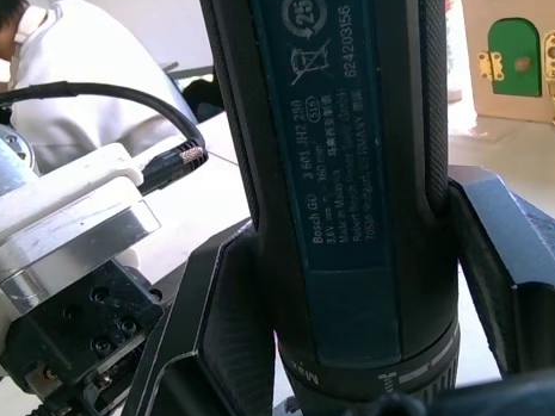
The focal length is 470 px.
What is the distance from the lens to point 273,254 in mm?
75

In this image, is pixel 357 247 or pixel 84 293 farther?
pixel 84 293

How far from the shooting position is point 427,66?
61mm

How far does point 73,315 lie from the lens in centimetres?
13.5

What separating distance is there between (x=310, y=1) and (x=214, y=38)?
0.048 ft

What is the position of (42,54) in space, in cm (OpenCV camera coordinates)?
(-44.6, -29.3, 89.2)

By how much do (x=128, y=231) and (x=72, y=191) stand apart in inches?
0.76

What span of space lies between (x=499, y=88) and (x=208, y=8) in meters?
0.399

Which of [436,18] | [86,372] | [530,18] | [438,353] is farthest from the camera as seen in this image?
[530,18]

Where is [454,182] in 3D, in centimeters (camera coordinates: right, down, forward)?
(2.9, -0.4, 7.4)

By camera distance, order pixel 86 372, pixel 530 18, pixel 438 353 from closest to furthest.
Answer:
pixel 438 353 → pixel 86 372 → pixel 530 18

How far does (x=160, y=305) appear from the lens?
0.144 m

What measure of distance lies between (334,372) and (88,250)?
0.231 ft

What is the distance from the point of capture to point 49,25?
0.927m

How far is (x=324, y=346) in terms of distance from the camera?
0.081m

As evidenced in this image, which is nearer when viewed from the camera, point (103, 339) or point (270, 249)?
point (270, 249)

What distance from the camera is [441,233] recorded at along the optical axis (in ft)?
0.239

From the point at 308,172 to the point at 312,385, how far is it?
0.044 metres

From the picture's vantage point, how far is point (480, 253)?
62 millimetres

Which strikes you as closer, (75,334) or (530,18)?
(75,334)

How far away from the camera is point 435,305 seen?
0.257 ft

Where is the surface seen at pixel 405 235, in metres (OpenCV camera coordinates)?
(0.019, 0.004, 0.069)
